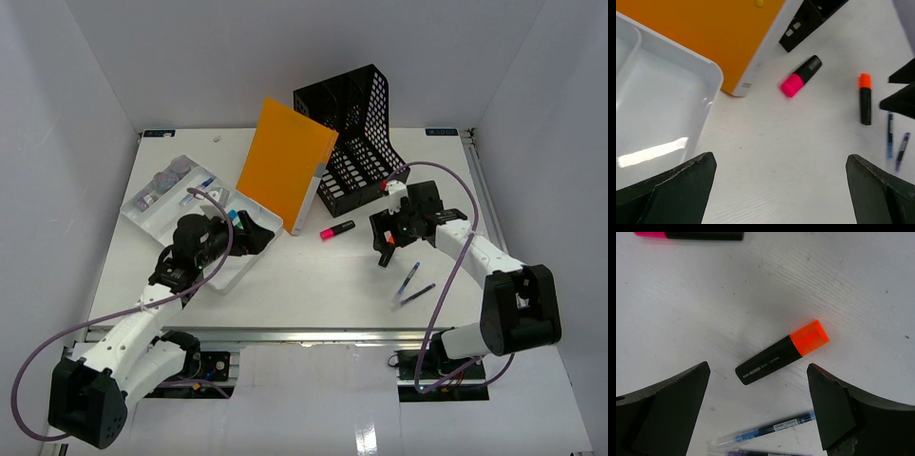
**Question:** what sideways move puts the gripper in line with the white tray at (651, 105)?
**Answer:** 14.5 cm to the left

**Question:** Measured only along the gripper's pointing direction, how far away from the fingertips is the white tray at (651, 105)?
**Answer:** 10.6 cm

